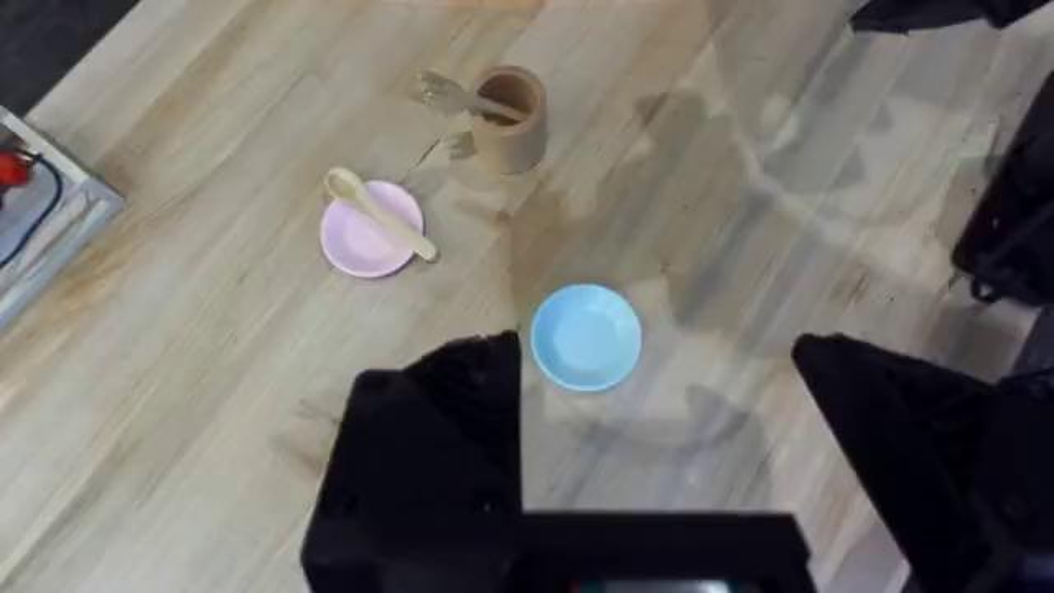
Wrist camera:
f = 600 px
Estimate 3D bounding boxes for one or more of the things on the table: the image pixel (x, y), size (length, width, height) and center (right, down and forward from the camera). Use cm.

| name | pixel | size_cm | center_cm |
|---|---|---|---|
| brown wooden cup | [508, 147] | [6.2, 5.2, 5.8] | [-1.1, -13.0, 46.1] |

